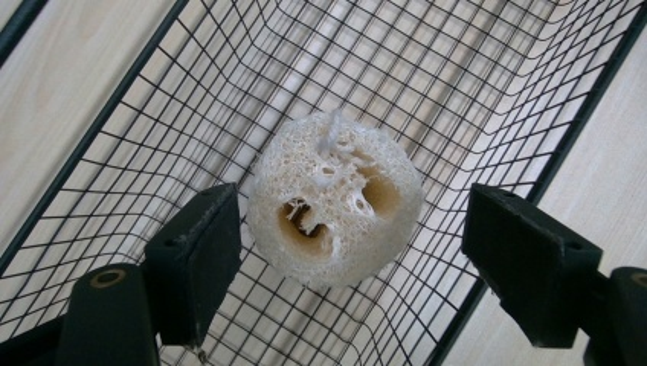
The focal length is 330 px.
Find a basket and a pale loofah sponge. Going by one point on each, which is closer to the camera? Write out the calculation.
Basket: pixel (476, 77), depth ≈ 19.4 cm
Pale loofah sponge: pixel (336, 200), depth ≈ 11.2 cm
Comparison: 11.2 < 19.4
Answer: pale loofah sponge
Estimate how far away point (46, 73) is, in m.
0.200
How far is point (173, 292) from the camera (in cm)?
6.6
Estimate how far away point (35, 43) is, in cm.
20.1
